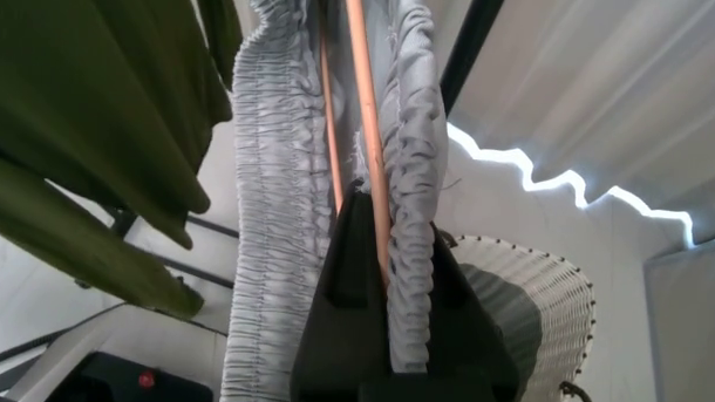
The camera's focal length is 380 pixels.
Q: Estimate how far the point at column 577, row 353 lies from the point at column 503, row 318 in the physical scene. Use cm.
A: ~27 centimetres
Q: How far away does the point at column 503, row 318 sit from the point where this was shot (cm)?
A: I'd say 92 centimetres.
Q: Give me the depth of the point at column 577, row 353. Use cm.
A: Approximately 65 centimetres.
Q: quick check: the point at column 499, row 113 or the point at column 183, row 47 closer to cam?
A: Should be the point at column 183, row 47.
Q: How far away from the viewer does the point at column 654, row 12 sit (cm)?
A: Close to 82 centimetres.
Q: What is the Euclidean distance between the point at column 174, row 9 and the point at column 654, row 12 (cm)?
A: About 96 centimetres.
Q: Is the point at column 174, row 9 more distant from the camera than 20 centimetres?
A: yes
